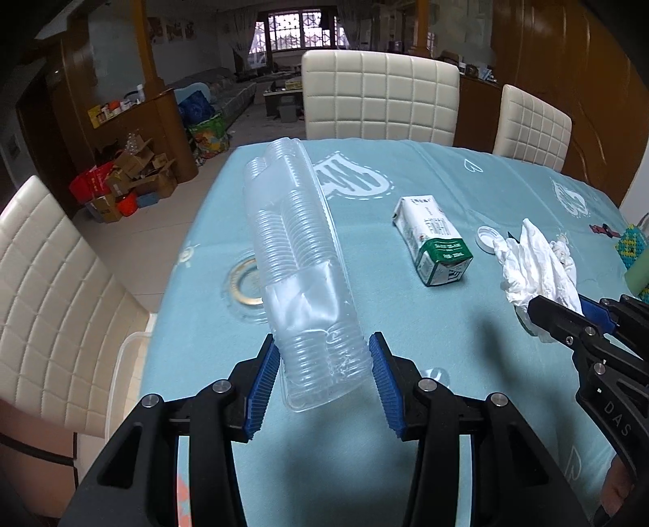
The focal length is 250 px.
Query: I need the width of the white container at column 314, row 324. In mm, please. Number only.
Result: 43
Query: how far away is the white lid at column 485, row 235 from the white container at column 314, row 324
In mm, please. Number only.
Result: 276
Query: Work out whether the white container at column 314, row 324 or the white lid is the more distant one.
Result: white lid
Query: the depth at the white tissue at column 532, row 264 in mm? Number only.
Result: 114
